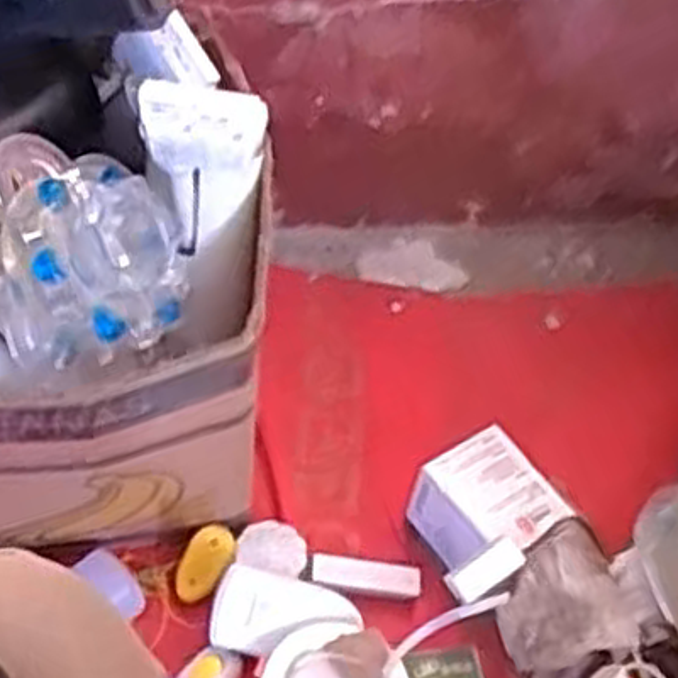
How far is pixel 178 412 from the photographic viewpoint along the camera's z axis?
712 mm

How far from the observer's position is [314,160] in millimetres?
1013

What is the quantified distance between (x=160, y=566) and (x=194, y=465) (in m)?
0.13

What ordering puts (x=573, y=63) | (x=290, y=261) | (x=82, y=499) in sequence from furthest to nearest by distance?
(x=290, y=261)
(x=573, y=63)
(x=82, y=499)

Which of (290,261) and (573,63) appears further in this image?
(290,261)

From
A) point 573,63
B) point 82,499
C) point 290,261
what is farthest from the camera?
point 290,261

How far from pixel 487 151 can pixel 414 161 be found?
0.06m

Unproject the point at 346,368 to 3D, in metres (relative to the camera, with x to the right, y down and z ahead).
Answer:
(0.006, 0.027, 1.029)

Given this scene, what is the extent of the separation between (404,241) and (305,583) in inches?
14.96

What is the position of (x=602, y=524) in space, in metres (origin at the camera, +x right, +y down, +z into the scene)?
(0.226, 0.161, 1.020)

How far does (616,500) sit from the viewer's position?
1.03 meters

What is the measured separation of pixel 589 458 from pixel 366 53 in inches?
15.88

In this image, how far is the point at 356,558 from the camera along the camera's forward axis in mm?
882

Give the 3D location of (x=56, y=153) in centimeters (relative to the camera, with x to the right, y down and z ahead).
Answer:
(-16.6, -10.9, 67.6)

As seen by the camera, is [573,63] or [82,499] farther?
[573,63]

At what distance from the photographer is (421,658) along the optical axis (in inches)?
32.13

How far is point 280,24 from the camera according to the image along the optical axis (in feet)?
2.88

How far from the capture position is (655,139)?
1.03 meters

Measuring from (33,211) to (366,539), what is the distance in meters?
0.39

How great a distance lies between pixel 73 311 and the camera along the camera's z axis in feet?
2.14

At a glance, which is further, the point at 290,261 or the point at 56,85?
the point at 290,261

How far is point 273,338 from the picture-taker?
1.00 meters

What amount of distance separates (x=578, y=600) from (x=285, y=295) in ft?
1.26
